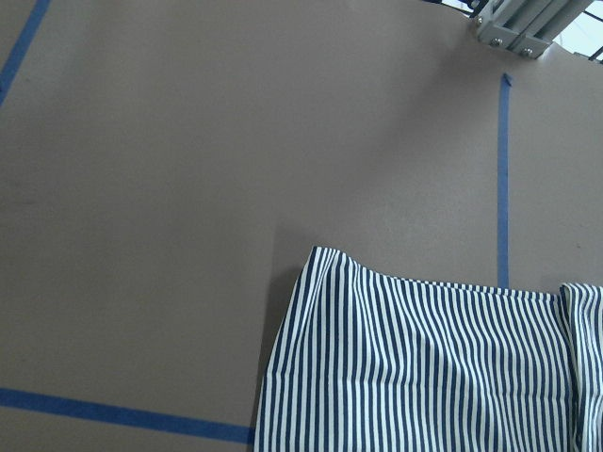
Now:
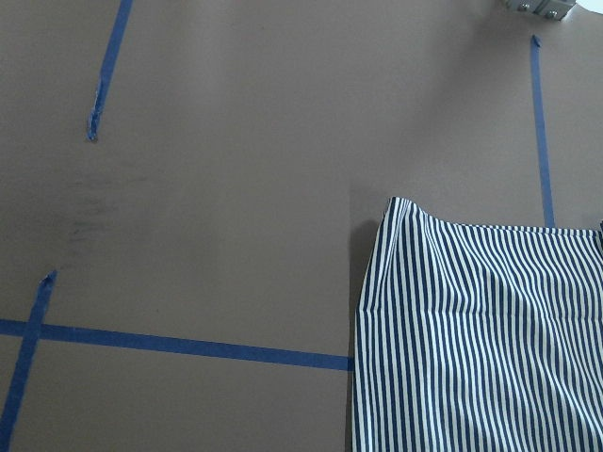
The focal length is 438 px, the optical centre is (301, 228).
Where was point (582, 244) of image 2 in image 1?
[537, 309]
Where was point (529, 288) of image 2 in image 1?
[471, 358]
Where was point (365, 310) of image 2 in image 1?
[274, 373]
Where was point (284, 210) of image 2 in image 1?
[195, 249]
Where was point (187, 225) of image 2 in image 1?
[79, 260]
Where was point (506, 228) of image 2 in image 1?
[452, 286]
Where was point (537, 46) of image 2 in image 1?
[508, 85]
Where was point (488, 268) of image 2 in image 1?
[424, 332]
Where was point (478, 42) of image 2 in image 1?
[442, 76]
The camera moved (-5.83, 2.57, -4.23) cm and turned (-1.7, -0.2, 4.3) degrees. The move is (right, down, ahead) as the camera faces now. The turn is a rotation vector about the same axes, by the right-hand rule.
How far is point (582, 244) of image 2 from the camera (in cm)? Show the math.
Same point in image 1: (537, 309)
Lens distortion: small
With the camera's turn undone = (537, 309) rotated by (1.7, 0.2, -4.3) degrees = (543, 278)
Disparity in x = 543 − 582 = -39 px
Pixels from centre = 543 − 301 = 242 px
Depth = (focal length × move right − pixels from centre × move ahead) ÷ disparity = (438 × (-5.83) − 242 × (-4.23)) ÷ (-39) = (-2553.54 − (-1023.66)) ÷ (-39) = -1529.88 ÷ (-39) = 39.2 cm
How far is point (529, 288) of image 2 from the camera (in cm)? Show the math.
Same point in image 1: (471, 358)
Lens distortion: small
With the camera's turn undone = (471, 358) rotated by (1.7, 0.2, -4.3) degrees = (480, 331)
Disparity in x = 480 − 529 = -49 px
Pixels from centre = 480 − 301 = 179 px
Depth = (focal length × move right − pixels from centre × move ahead) ÷ disparity = (438 × (-5.83) − 179 × (-4.23)) ÷ (-49) = (-2553.54 − (-757.17)) ÷ (-49) = -1796.37 ÷ (-49) = 36.7 cm
